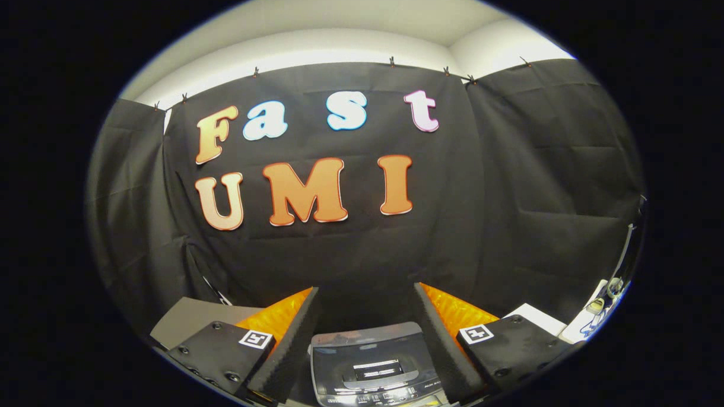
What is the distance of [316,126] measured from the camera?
835mm

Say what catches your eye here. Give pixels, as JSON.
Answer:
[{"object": "small display", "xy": [379, 371]}, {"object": "small square marker", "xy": [255, 339]}, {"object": "glossy lid panel", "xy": [369, 345]}]

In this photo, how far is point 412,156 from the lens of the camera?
93.0cm

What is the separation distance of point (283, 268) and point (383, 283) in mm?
549

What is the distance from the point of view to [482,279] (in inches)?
38.37

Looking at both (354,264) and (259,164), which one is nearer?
(259,164)

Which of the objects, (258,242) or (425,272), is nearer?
(258,242)

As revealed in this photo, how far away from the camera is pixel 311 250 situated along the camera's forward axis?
89.2 centimetres

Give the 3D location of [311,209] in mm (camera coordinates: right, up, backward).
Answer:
(-236, -33, -871)

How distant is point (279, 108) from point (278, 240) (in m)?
0.77

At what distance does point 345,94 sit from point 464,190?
2.955ft

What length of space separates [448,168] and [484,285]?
904mm

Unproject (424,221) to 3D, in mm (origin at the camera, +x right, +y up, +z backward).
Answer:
(328, -105, -965)

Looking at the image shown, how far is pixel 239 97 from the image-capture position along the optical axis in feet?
2.37

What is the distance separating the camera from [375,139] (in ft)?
2.91

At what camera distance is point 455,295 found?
101.7 centimetres

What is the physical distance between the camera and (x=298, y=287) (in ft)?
2.98
